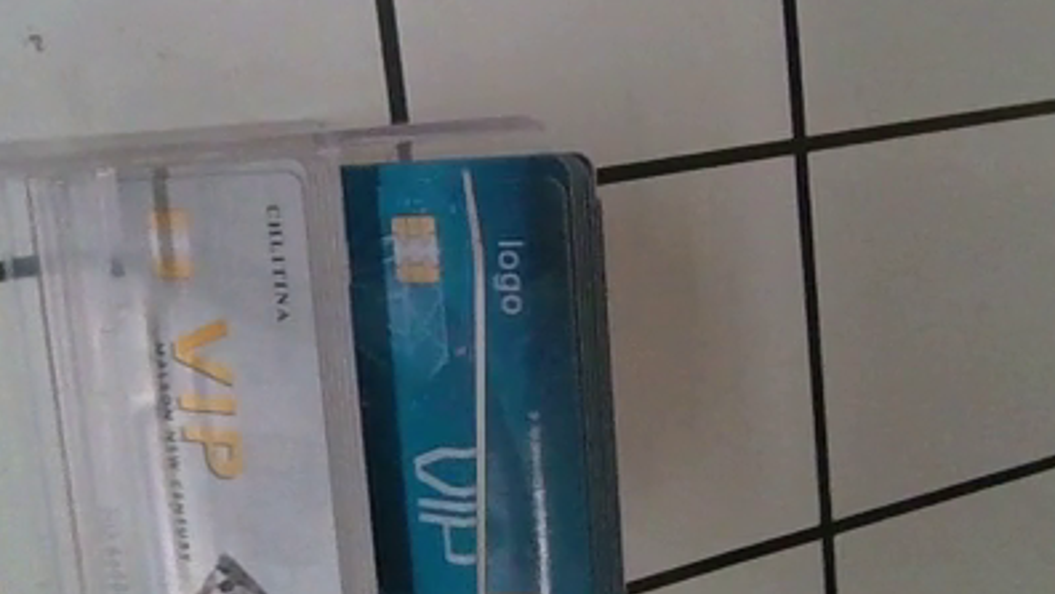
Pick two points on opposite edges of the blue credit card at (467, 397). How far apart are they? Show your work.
Physical span ≈ 3.8 cm
Edges: (364, 404), (606, 388)
Span in the image = √((606 − 364)² + (404 − 388)²) = 243 px
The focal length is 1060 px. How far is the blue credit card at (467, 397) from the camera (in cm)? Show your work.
Depth = focal length × physical span ÷ span in the image = 1060 × 3.8 ÷ 243 = 16.6 cm
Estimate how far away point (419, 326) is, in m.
0.165
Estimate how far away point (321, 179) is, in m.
0.158
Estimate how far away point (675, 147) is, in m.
0.244
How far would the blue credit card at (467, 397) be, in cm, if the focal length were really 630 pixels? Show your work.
Depth = focal length × physical span ÷ span in the image = 630 × 3.8 ÷ 243 = 9.9 cm
